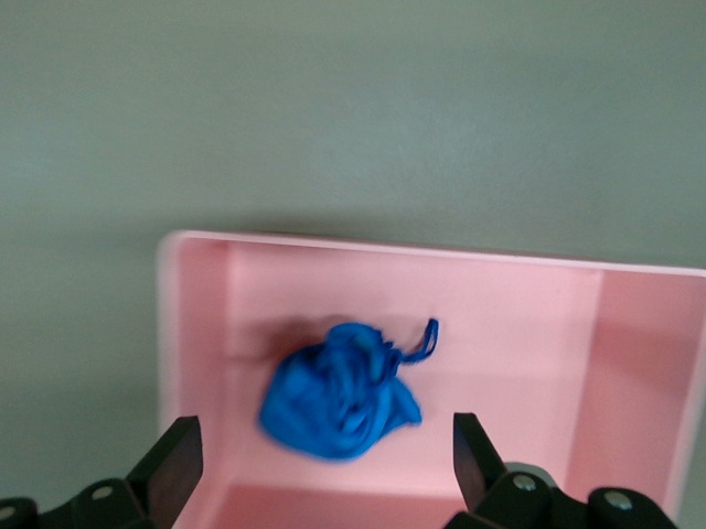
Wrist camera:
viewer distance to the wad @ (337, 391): 31.3 centimeters.
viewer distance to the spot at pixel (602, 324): 33.5 centimeters.
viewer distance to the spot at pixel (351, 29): 30.3 centimeters.
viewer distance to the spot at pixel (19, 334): 34.3 centimeters.
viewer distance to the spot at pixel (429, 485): 37.4 centimeters.
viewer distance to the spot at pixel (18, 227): 32.7 centimeters.
